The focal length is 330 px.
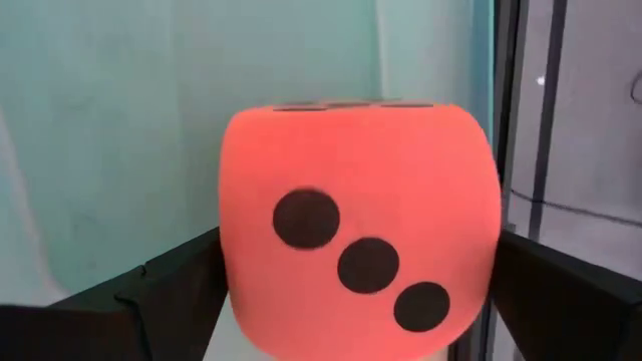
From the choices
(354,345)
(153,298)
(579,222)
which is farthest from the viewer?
(579,222)

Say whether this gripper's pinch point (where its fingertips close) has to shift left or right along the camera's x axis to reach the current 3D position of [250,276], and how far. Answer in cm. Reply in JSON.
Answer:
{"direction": "left", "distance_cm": 2.9}

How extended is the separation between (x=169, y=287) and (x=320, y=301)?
0.037 meters

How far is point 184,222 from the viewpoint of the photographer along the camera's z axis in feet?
0.515

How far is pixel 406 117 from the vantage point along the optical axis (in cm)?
8.0

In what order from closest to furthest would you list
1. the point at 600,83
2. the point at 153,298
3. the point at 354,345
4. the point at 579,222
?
the point at 153,298 < the point at 354,345 < the point at 600,83 < the point at 579,222

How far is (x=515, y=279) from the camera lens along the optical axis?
86mm

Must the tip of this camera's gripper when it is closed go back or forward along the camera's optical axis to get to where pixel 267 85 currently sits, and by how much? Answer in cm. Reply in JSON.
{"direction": "forward", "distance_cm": 4.9}

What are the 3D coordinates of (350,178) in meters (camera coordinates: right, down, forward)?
(0.007, -0.001, 0.081)

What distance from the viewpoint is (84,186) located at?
141 millimetres

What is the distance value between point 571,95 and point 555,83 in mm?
132

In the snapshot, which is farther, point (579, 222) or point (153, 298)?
point (579, 222)

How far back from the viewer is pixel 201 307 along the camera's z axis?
0.271 feet

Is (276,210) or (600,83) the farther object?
(600,83)

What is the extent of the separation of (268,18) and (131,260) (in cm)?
13.1

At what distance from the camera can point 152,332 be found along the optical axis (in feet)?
0.210

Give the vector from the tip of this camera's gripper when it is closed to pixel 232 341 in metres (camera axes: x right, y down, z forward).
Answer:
(-0.058, 0.065, 0.061)

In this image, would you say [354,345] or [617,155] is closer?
[354,345]

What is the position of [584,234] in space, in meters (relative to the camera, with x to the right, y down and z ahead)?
(1.244, 0.244, 1.531)

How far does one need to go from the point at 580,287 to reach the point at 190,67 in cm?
15.7

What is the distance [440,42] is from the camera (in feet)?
0.602

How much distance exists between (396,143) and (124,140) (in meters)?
0.123

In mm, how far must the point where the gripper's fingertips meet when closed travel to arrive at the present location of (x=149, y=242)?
103

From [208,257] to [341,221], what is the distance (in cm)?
3.7

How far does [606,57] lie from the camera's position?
1.325m

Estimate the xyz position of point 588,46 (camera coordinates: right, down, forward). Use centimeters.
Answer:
(105.3, -54.0, 127.7)

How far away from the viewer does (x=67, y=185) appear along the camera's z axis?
138 millimetres
